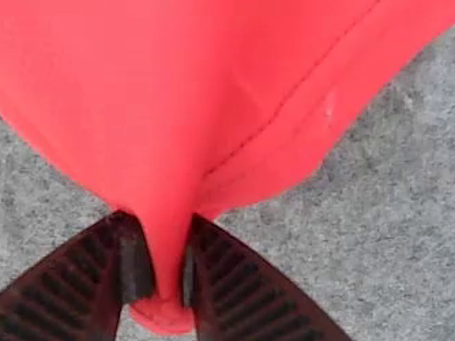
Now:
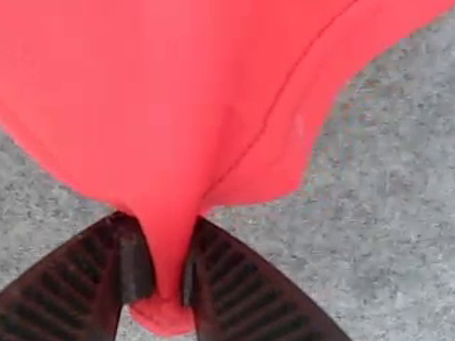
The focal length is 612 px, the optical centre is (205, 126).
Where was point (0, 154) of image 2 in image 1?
[20, 177]
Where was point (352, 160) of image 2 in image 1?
[436, 192]
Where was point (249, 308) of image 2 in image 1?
on the gripper
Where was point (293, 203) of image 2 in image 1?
[362, 240]
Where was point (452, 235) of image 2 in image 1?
out of view
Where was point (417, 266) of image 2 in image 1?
out of view
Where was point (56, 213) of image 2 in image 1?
hidden
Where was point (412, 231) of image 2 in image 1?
out of view
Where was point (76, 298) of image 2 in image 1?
on the gripper
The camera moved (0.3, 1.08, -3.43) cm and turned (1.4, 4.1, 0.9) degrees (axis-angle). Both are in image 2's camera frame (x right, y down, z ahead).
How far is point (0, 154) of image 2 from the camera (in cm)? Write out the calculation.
In image 1: (20, 177)
Lens distortion: small
With the camera's turn undone = (20, 177) rotated by (-1.4, -4.1, -0.9) degrees = (-28, 197)
Shift in y = 197 − 154 = 43 px
Pixels from centre = 197 − 126 = 71 px
Depth = (focal length × move down − pixels from centre × move ahead) ÷ shift = (612 × 1.08 − 71 × (-3.43)) ÷ 43 = (660.96 − (-243.53)) ÷ 43 = 904.49 ÷ 43 = 21.0 cm
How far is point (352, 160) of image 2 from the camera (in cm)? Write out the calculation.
In image 1: (436, 192)
Lens distortion: small
With the camera's turn undone = (436, 192) rotated by (-1.4, -4.1, -0.9) degrees = (389, 202)
Shift in y = 202 − 160 = 42 px
Pixels from centre = 202 − 126 = 76 px
Depth = (focal length × move down − pixels from centre × move ahead) ÷ shift = (612 × 1.08 − 76 × (-3.43)) ÷ 42 = (660.96 − (-260.68)) ÷ 42 = 921.64 ÷ 42 = 21.9 cm
